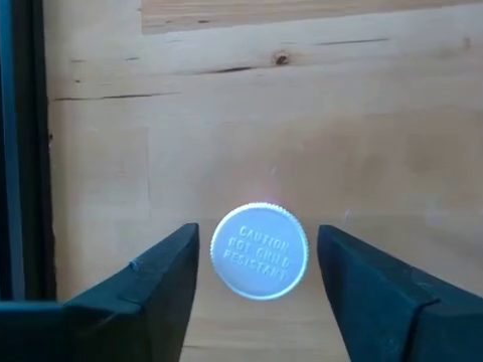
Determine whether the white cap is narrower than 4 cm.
Yes
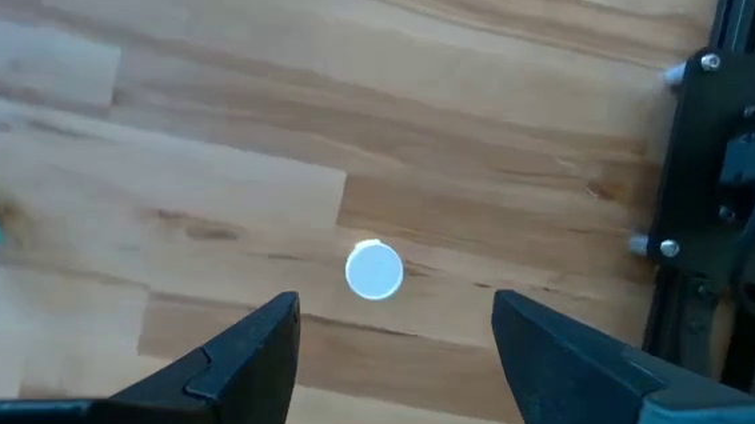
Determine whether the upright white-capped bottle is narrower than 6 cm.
Yes
